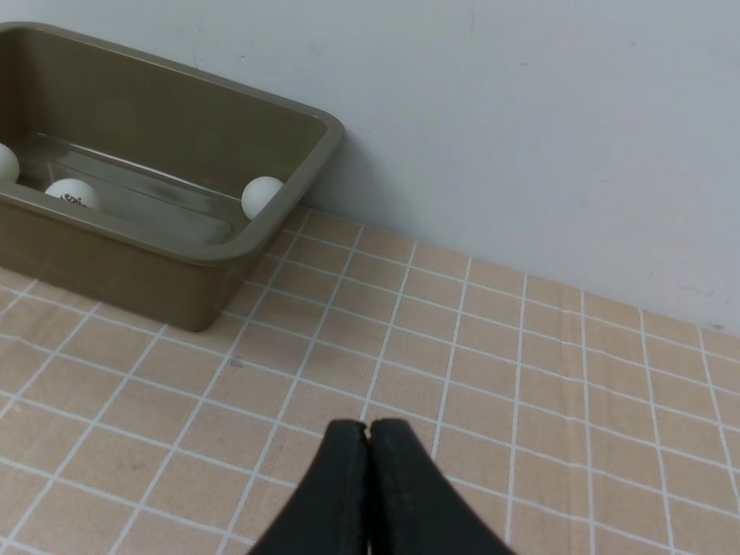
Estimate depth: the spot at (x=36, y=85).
Approximately 23.2 in.

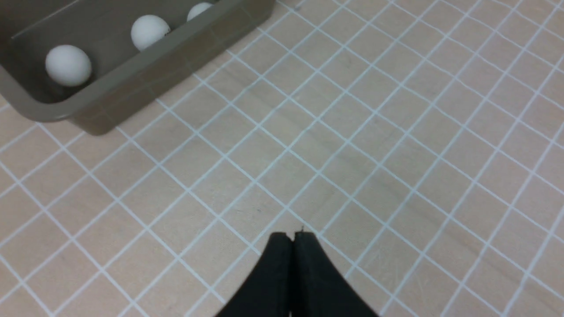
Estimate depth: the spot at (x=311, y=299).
Approximately 3.1 in.

